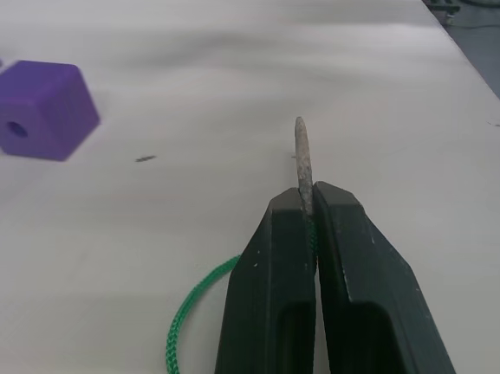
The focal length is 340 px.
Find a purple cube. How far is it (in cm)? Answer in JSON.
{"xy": [48, 114], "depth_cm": 12.7}
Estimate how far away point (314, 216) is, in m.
0.09
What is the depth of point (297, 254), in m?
0.07
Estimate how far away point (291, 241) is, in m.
0.07
